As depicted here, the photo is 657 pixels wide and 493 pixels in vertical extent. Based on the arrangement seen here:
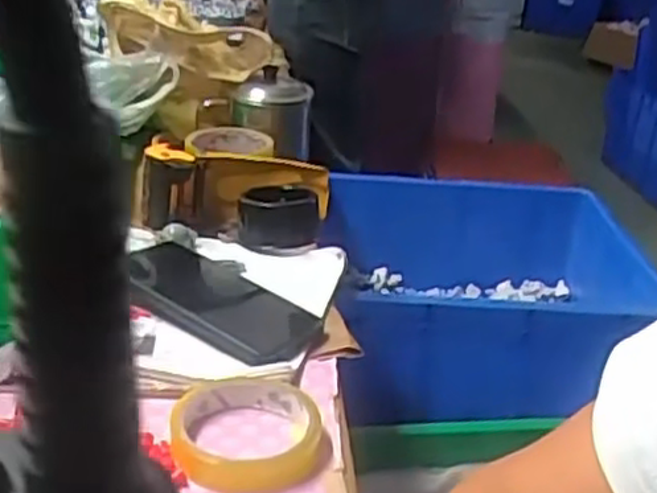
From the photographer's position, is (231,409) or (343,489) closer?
(343,489)

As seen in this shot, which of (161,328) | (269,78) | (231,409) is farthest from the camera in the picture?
(269,78)

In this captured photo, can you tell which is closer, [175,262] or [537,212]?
[175,262]

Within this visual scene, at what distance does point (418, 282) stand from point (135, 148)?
660mm

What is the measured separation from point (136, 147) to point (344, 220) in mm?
485

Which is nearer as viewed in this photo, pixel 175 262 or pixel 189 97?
pixel 175 262

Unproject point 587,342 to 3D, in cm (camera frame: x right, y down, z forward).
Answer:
(35.1, 13.1, 116.5)

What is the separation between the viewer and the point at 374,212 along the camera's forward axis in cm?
148.6

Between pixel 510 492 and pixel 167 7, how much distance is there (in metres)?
0.827

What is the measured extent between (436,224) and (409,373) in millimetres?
456

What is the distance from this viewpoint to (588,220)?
4.965 ft

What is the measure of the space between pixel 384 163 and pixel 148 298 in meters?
1.695

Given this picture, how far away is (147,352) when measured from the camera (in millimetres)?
617

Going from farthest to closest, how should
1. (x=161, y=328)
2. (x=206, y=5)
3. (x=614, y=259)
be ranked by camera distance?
(x=206, y=5) → (x=614, y=259) → (x=161, y=328)

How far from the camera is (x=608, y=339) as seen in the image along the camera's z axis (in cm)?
117.7

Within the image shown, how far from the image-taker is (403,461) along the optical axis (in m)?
0.962

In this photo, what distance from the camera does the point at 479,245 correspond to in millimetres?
1563

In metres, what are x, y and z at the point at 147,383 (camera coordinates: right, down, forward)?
(-0.123, 0.093, 0.592)

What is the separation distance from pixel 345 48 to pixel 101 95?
1.063m

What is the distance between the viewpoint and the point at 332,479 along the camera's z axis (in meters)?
0.512

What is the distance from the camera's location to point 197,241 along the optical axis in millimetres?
778

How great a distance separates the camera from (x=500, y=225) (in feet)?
5.094

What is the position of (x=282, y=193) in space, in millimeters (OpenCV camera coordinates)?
(-45, -52, 841)
